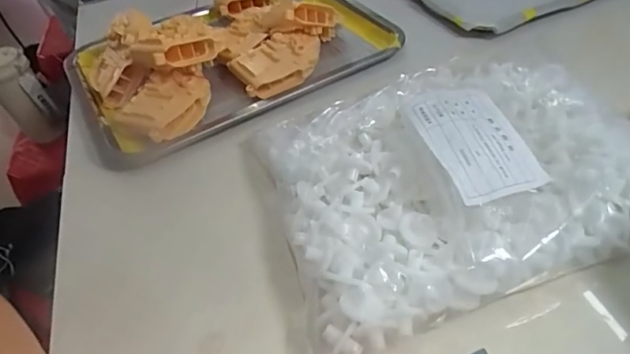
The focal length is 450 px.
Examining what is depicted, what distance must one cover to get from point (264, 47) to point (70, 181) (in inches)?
9.30

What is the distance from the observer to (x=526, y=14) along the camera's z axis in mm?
523

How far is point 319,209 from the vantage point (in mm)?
339

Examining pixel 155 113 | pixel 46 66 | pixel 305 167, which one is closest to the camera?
pixel 305 167

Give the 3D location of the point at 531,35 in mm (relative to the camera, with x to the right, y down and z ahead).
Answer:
(283, -185, 554)

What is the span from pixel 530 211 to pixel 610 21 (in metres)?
0.470

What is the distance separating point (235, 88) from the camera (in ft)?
1.721

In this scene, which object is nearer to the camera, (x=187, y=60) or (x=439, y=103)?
(x=439, y=103)

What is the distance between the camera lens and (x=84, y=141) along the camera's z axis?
501 mm

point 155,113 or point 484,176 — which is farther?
point 155,113

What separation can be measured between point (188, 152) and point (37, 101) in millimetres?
625

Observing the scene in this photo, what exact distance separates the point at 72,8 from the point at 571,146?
1154 millimetres

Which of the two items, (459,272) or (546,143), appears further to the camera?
(546,143)

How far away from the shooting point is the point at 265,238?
1.264ft

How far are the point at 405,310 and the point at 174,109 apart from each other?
0.316 m

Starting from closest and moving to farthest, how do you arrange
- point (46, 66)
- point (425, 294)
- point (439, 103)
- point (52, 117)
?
point (425, 294) → point (439, 103) → point (52, 117) → point (46, 66)

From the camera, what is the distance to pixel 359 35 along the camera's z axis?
0.577 meters

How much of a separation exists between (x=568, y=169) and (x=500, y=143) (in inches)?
2.57

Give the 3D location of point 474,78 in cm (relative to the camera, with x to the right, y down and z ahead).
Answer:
(14.7, -9.0, 39.8)

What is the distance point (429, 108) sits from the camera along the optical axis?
1.079 ft

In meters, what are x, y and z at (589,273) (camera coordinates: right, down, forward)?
(0.197, 0.069, 0.299)

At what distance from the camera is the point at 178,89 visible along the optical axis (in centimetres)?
49.0

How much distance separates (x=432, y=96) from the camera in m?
0.335
